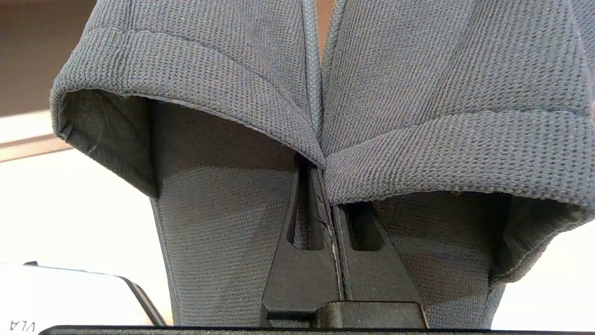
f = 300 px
### From where this photo was taken, how far away is the point at [36, 215] in inches? Format: JSON
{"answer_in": 26.6}

### The point at [133, 265] is how far from the point at [125, 189] in inches? Format: JSON
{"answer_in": 7.5}

### Work out how far the point at [133, 265] is from the camera's viewpoint. Report lengths in inches. Format: JSON
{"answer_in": 25.6}

### The point at [86, 263] is how far from the point at [5, 197] in inches? Format: JSON
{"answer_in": 10.3}

### Could you tell me how far apart the point at [36, 215] and the point at [26, 39] really are in inches? Format: JSON
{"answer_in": 19.7}

